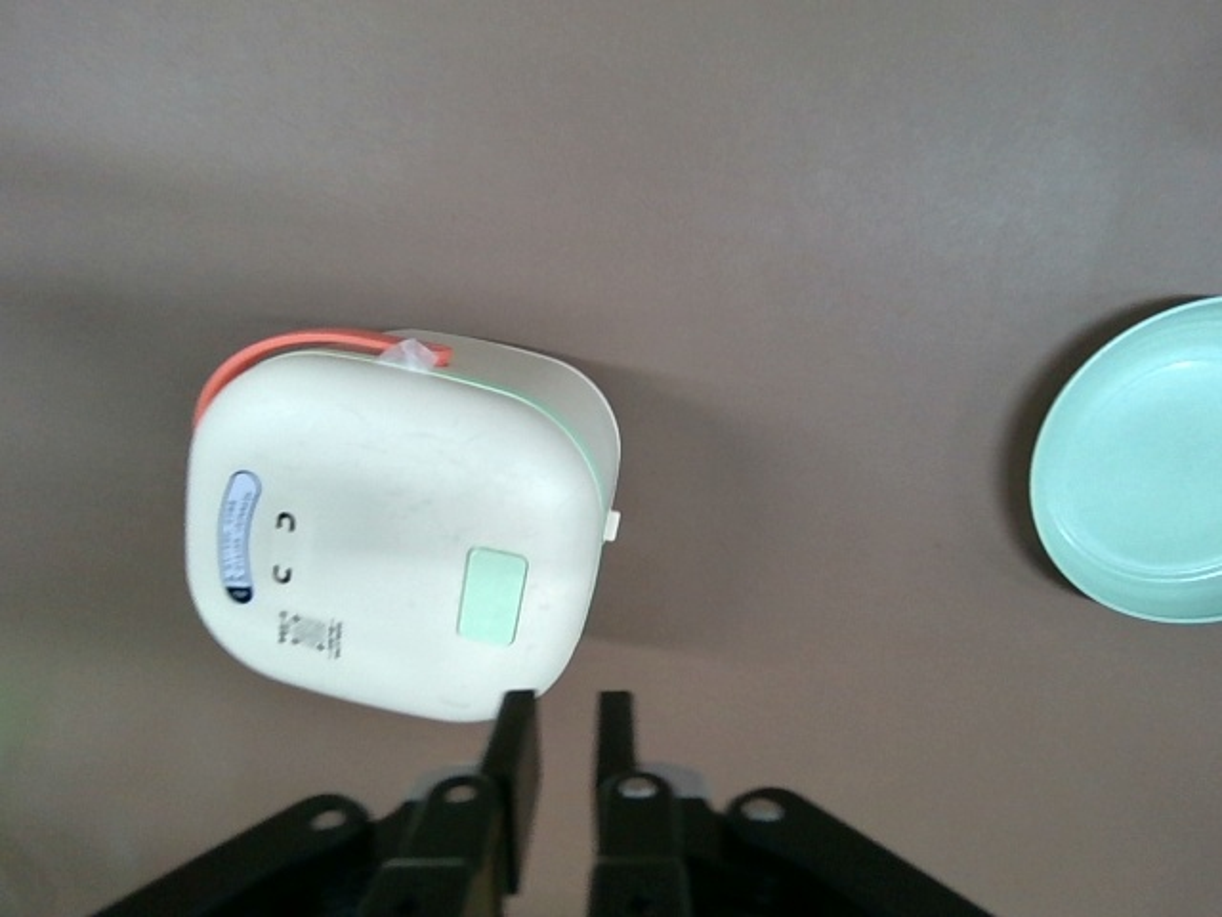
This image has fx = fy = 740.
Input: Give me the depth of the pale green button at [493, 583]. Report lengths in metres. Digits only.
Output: 0.316
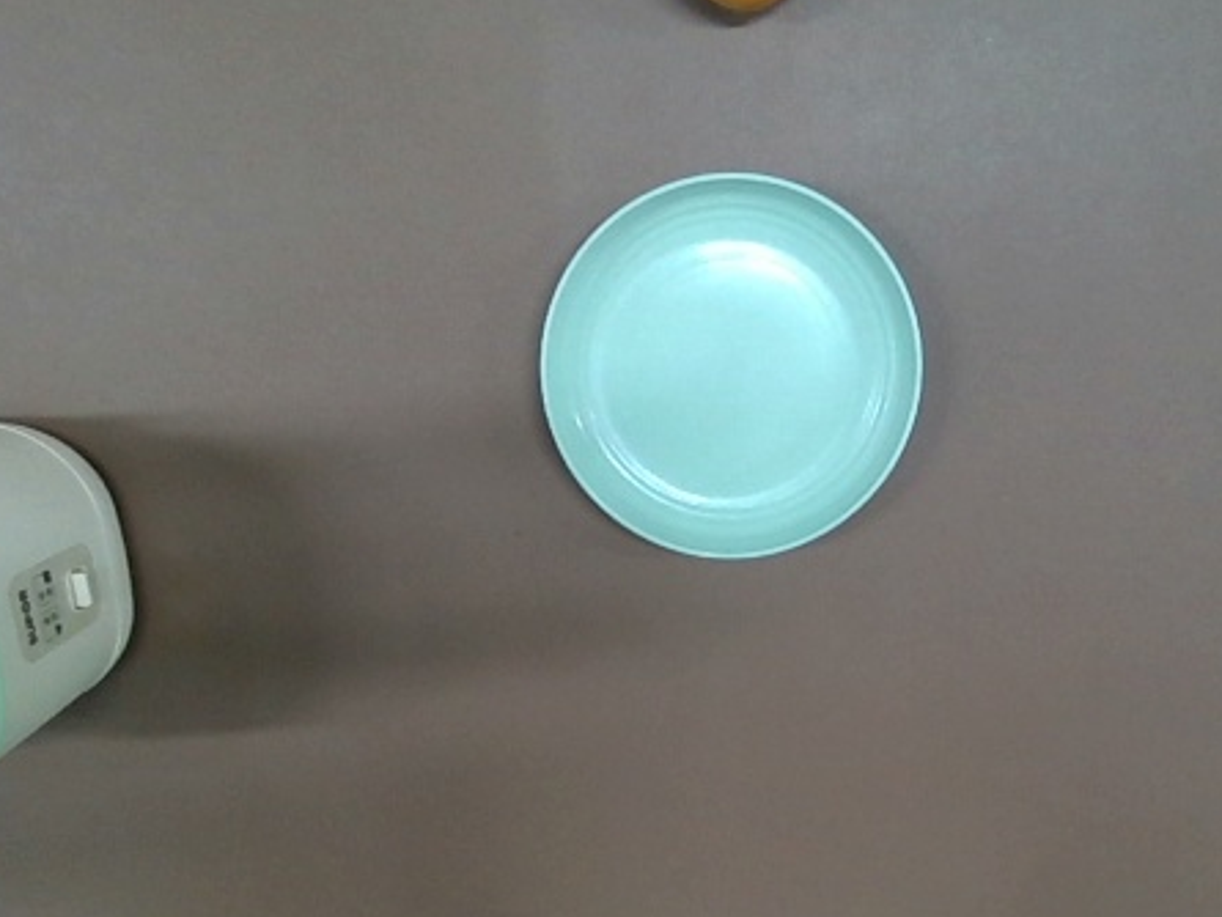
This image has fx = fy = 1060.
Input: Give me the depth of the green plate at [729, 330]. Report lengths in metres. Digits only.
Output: 0.558
